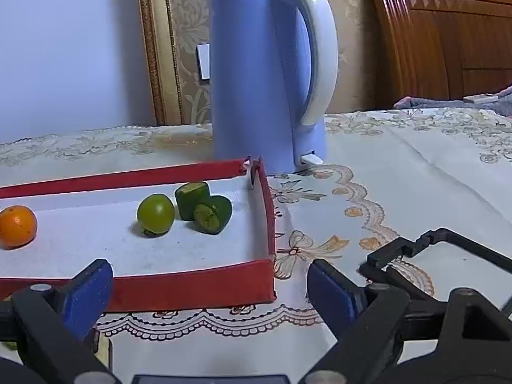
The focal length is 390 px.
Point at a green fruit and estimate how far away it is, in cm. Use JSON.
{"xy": [155, 214], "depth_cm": 34.5}
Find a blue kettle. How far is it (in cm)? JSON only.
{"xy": [272, 28], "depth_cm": 42.0}
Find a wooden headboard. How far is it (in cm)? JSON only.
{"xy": [456, 36], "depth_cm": 97.5}
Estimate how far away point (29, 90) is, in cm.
103.5
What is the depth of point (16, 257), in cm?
33.8
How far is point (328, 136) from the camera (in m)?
0.582
